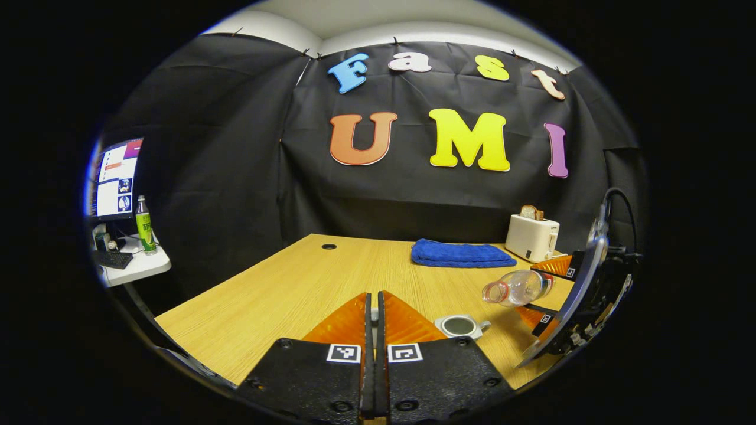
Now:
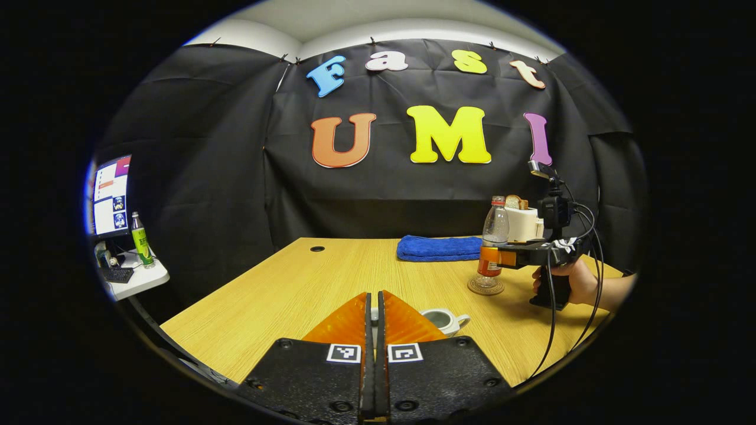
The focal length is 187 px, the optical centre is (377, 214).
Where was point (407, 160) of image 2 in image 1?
[426, 163]
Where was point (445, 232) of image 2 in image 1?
[459, 237]
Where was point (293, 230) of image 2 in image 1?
[305, 226]
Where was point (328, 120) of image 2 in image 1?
[348, 117]
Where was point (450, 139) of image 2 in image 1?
[471, 144]
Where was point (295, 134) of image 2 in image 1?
[314, 129]
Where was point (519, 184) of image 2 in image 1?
[535, 194]
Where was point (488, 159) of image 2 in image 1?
[506, 167]
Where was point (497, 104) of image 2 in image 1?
[518, 113]
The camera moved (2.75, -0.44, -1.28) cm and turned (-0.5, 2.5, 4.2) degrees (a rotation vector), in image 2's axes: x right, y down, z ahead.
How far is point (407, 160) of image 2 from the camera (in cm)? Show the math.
Match in image 1: (426, 163)
Lens distortion: too large to triangulate
Depth by eye ≈ 70.8 cm
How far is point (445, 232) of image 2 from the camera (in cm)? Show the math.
Match in image 1: (459, 237)
Lens distortion: small
Corrected for the turn = (459, 237) rotated by (0.5, -2.5, -4.2) degrees = (451, 229)
Disparity in x = 451 - 445 = 6 px, too small to triangulate
Depth by eye ≈ 71.8 cm
